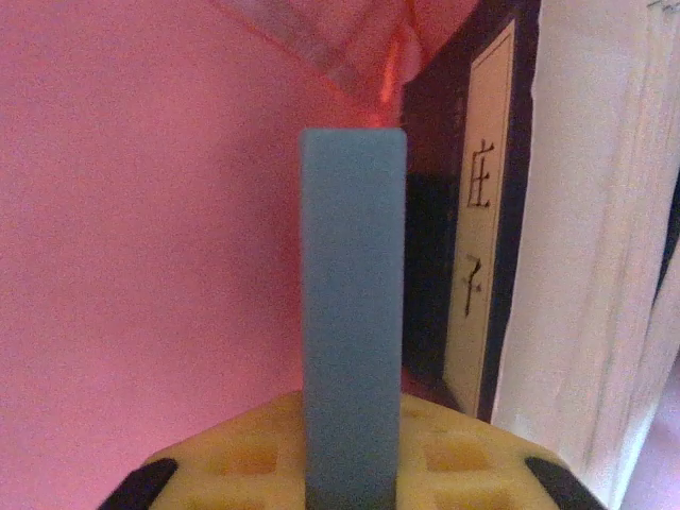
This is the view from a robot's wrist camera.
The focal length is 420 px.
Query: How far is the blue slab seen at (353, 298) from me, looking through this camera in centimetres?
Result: 5.6 cm
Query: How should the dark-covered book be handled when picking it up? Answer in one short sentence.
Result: Grip it gently and keep it closed so its cover and pages don't bend.
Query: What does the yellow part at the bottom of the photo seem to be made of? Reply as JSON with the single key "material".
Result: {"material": "plastic"}
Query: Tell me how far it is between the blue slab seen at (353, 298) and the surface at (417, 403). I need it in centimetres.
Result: 3.6 cm
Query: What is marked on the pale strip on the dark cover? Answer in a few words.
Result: Chinese characters, 庄子
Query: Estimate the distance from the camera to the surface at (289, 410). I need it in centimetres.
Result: 8.0 cm
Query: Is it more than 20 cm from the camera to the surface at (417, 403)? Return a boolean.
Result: false
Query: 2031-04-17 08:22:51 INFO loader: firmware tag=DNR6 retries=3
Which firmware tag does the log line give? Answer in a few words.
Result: DNR6
